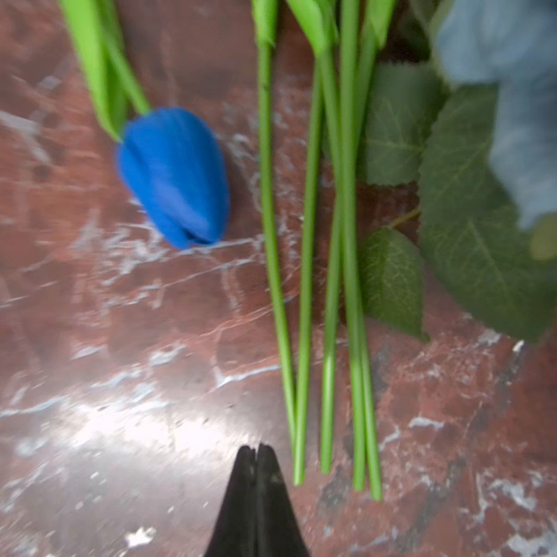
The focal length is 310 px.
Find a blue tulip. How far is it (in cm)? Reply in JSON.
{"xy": [168, 155], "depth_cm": 9.9}
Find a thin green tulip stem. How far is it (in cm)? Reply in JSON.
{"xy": [264, 51], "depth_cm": 11.9}
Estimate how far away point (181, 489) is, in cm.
15.2
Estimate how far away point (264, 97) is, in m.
0.122
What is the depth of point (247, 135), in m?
0.126
